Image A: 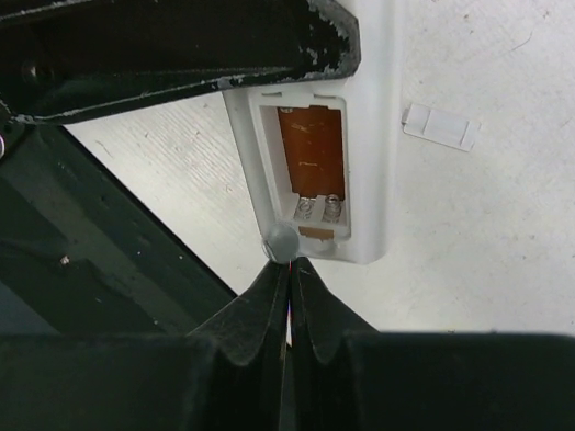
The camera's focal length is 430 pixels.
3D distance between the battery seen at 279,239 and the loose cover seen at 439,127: 22.7 centimetres
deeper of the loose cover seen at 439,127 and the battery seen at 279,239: The loose cover
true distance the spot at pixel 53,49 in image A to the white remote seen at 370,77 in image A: 7.4 centimetres
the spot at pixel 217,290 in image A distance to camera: 36.1 centimetres
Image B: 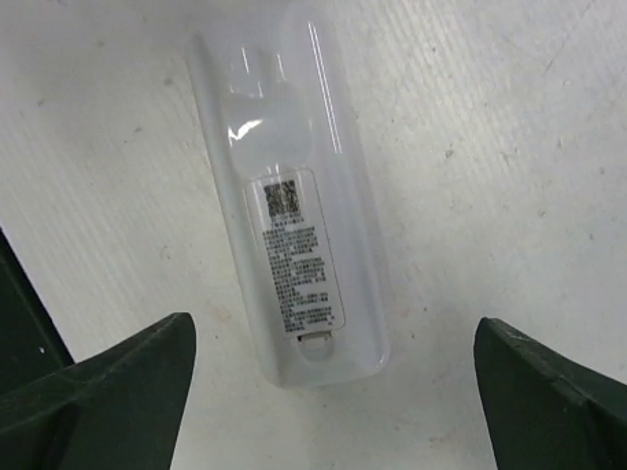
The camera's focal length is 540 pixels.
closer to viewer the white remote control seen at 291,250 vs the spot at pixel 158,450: The spot at pixel 158,450
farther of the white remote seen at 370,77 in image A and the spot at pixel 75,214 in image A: The spot at pixel 75,214 in image A
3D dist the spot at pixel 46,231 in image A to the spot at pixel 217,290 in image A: 14.7 centimetres
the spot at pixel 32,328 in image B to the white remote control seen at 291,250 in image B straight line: 12.3 centimetres
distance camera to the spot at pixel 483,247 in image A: 34.1 centimetres
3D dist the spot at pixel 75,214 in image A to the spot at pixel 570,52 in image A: 39.8 centimetres
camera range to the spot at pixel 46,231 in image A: 35.5 centimetres
